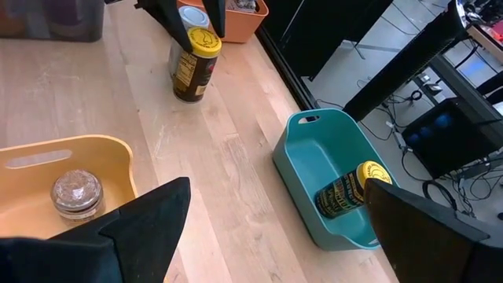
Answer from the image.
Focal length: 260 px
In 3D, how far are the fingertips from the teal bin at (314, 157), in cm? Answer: 35.3cm.
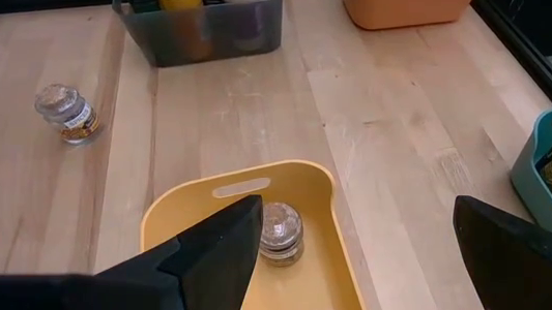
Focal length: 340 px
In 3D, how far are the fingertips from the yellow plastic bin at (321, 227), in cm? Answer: 20.2cm.
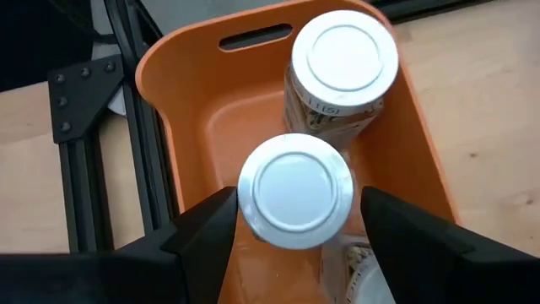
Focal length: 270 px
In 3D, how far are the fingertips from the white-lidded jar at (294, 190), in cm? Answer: 0.9cm.
